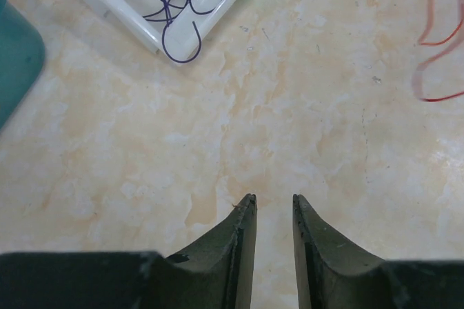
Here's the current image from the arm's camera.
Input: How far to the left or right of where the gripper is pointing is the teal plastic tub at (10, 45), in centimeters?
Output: left 26.2
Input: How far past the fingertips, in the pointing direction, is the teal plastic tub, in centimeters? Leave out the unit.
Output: 19.7
